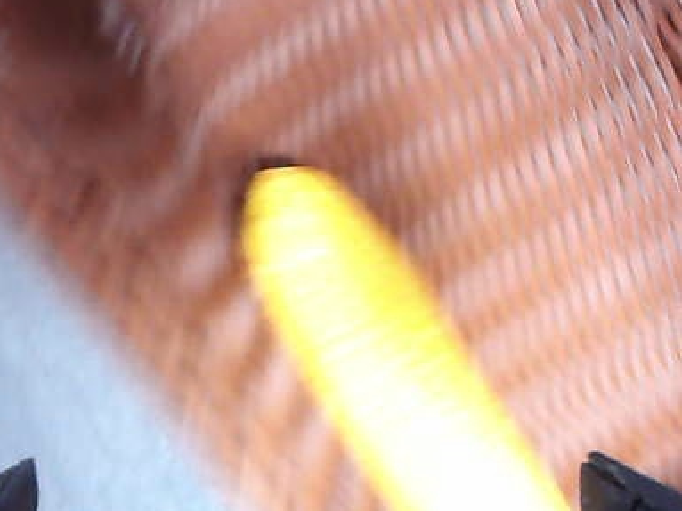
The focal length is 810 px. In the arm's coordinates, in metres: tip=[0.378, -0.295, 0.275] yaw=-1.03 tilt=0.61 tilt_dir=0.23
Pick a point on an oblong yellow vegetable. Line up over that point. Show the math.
Oblong yellow vegetable: at (405, 385)
Spot straight below the gripper: (196, 497)
Error right in the image ≈ 0.060 m
Error up in the image ≈ 0.036 m
Image right, in the arm's axes = (cos(yaw), sin(yaw)) = (cos(-1.03), sin(-1.03)) = (0.515, -0.857)
Image up, in the arm's axes = (-sin(yaw), cos(yaw)) = (0.857, 0.515)
Move = error right × image right + error up × image up = 0.060 × (0.515, -0.857) + 0.036 × (0.857, 0.515) = (0.062, -0.033) m
Target = tip + move = (0.378, -0.295) + (0.062, -0.033) = (0.440, -0.328) m
Distance to move = √(0.062² + (-0.033)²) = 0.070 m
Already lined up (within 0.02 m)? 0.070 ≥ 0.02, so no
